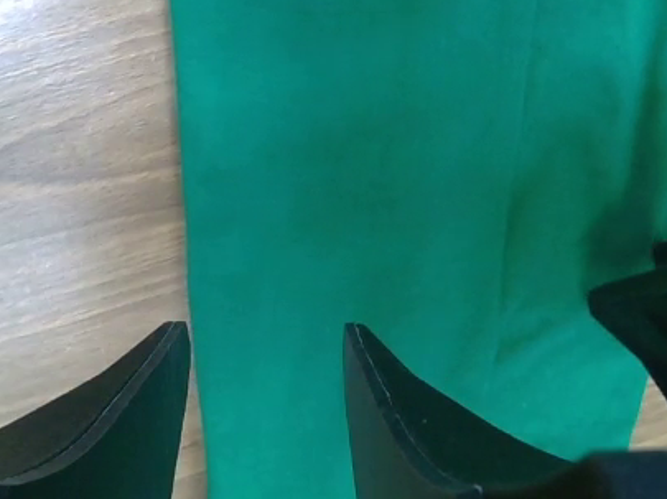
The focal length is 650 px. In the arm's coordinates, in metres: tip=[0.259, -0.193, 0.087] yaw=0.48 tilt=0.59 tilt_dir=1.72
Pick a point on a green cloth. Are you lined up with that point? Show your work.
Green cloth: at (419, 101)
Going straight down, the gripper lands at: (227, 247)
Gap right in the image ~ 0.062 m
Gap up in the image ~ 0.046 m
Image right, in the arm's axes = (cos(yaw), sin(yaw)) = (cos(0.48), sin(0.48)) = (0.887, 0.462)
Image up, in the arm's axes = (-sin(yaw), cos(yaw)) = (-0.462, 0.887)
Move = gap right * image right + gap up * image up = 0.062 * (0.887, 0.462) + 0.046 * (-0.462, 0.887) = (0.034, 0.069) m
Target = tip + move = (0.259, -0.193) + (0.034, 0.069) = (0.293, -0.124) m
Length of the move = sqrt(0.034**2 + 0.069**2) = 0.077 m
Lined up (within 0.02 m)? 0.077 >= 0.02, so no
